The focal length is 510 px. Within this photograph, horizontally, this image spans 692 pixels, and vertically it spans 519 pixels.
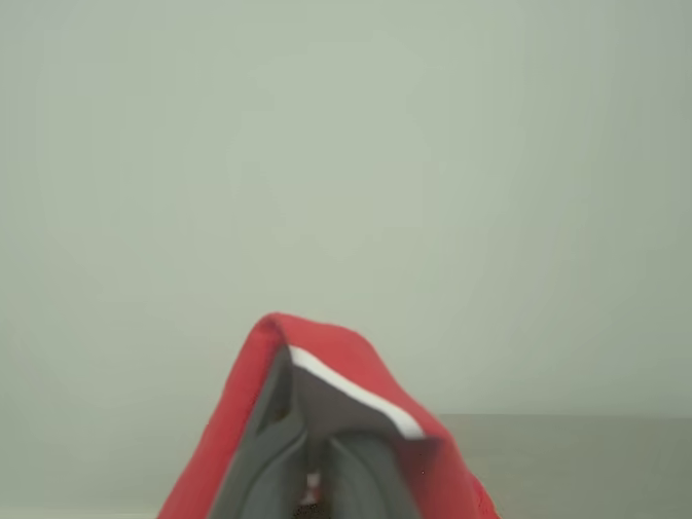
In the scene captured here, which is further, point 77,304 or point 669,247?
point 669,247

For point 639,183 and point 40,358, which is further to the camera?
point 639,183

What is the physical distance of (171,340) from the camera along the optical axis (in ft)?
2.56

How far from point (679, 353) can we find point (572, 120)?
48.2cm

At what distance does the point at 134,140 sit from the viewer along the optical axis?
70.8cm

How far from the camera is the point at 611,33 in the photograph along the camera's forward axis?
80.4cm

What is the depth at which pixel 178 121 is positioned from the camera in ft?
2.34

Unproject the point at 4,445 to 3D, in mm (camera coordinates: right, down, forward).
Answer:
(-560, 303, 754)

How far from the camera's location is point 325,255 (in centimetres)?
80.3

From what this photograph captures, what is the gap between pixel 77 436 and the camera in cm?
77.8

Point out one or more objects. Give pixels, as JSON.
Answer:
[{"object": "fabric", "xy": [194, 481]}]

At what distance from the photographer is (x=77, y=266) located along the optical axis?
727 mm

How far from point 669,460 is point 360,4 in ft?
2.39

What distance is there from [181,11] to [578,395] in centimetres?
89.9

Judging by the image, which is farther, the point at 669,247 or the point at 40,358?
the point at 669,247

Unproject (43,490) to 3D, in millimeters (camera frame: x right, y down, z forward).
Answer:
(-516, 393, 783)

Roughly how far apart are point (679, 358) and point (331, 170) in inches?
28.76

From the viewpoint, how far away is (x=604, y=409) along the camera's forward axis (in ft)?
3.10
